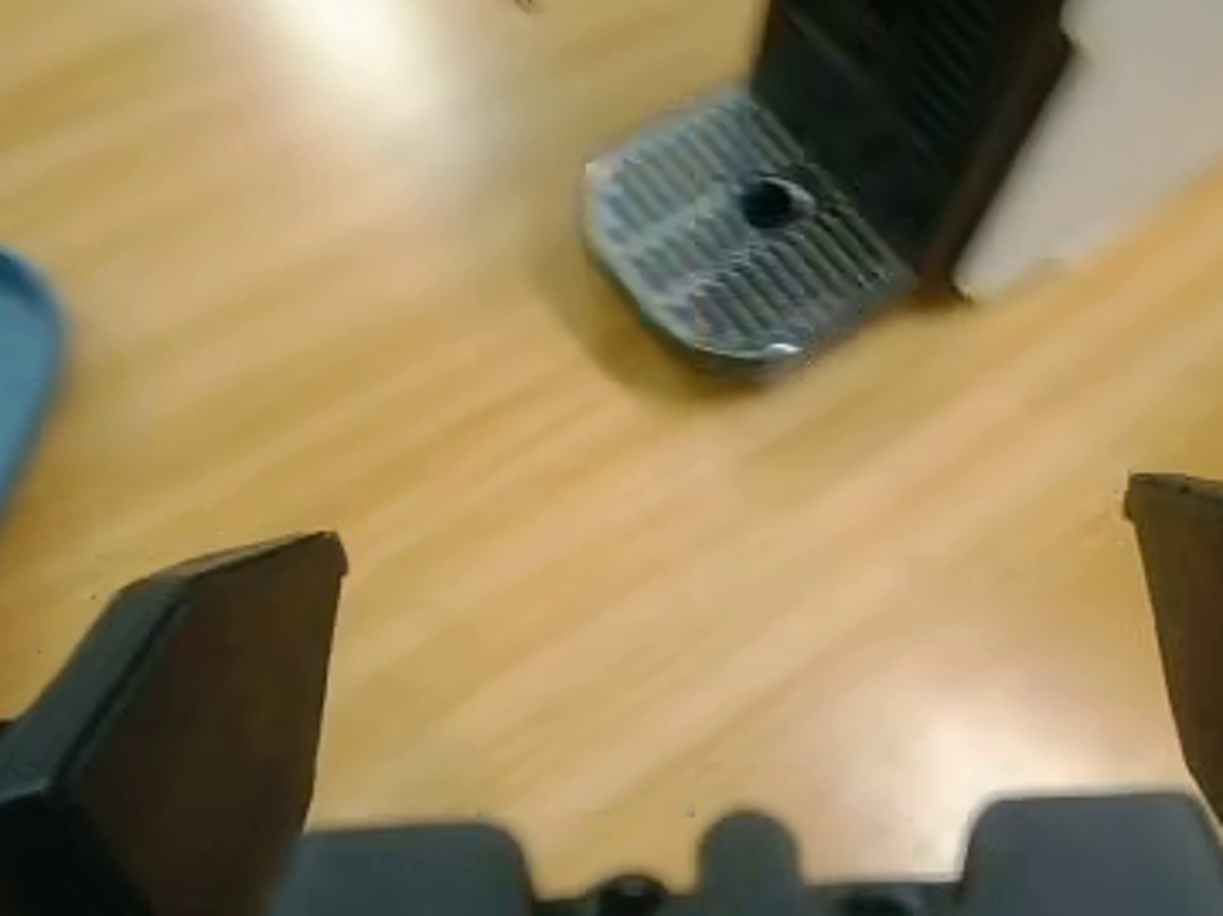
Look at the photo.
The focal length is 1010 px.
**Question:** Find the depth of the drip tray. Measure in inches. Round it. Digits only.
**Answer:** 11

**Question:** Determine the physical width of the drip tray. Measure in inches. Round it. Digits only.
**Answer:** 3

